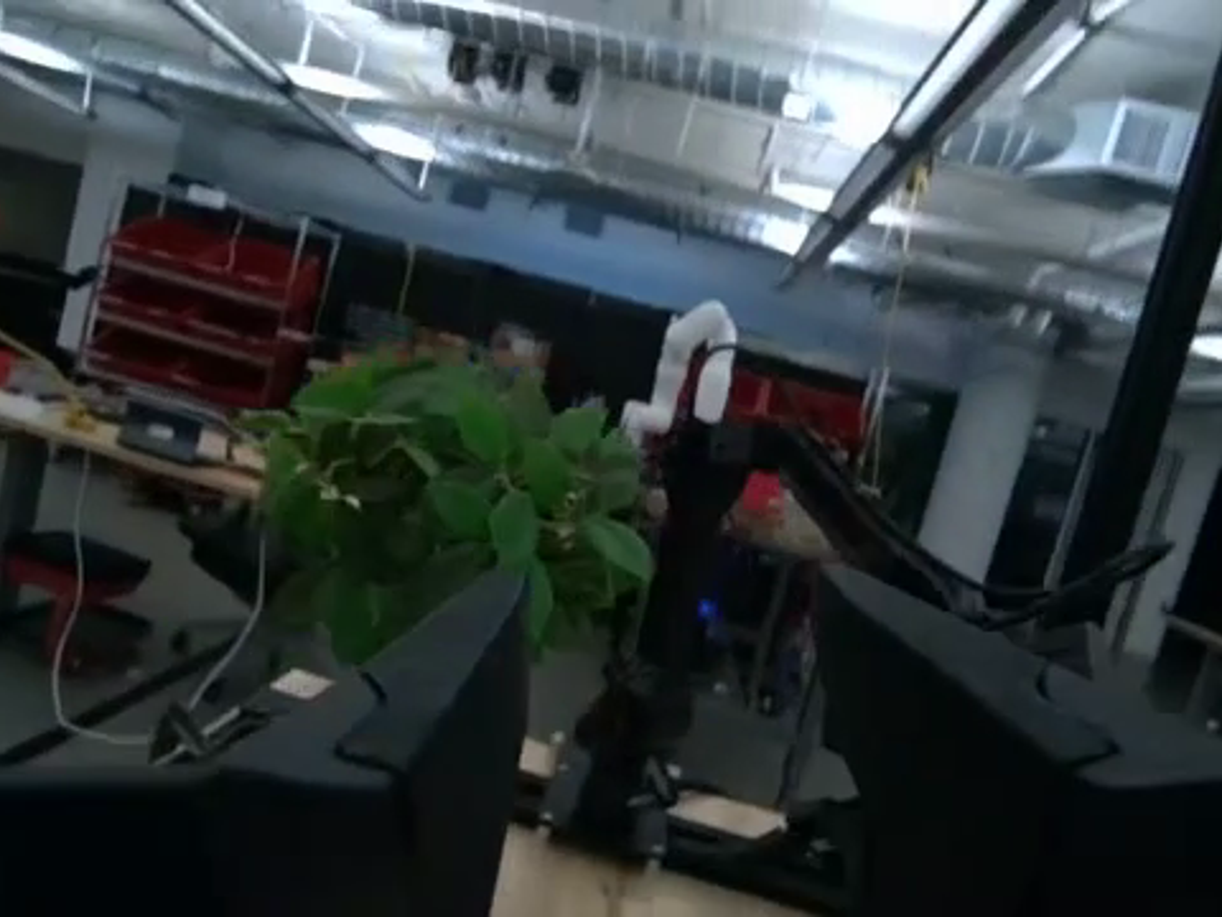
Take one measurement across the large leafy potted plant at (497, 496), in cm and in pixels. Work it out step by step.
Actual size ≈ 20.0 cm
Endpoints: (266, 516), (644, 484)
Size in the image = √((644 − 266)² + (516 − 484)²) = 379 px
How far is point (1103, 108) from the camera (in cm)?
366.7
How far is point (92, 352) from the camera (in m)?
4.834
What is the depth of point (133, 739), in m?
2.357
